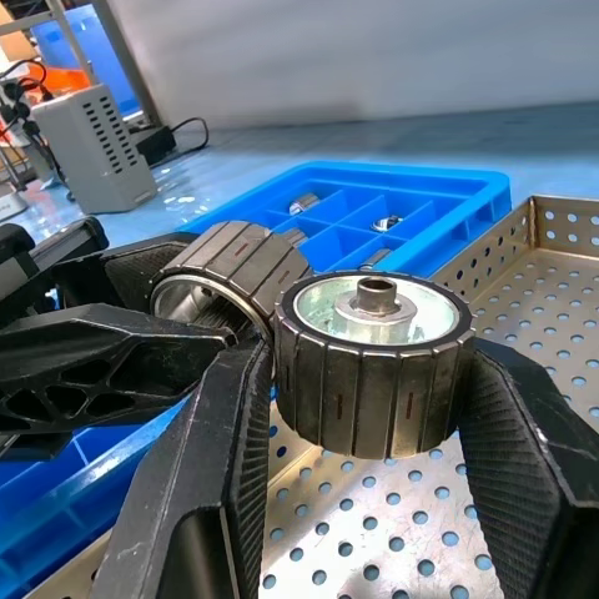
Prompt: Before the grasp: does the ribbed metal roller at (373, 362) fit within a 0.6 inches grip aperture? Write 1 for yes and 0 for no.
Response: 0

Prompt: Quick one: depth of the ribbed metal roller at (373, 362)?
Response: ~7.6 centimetres

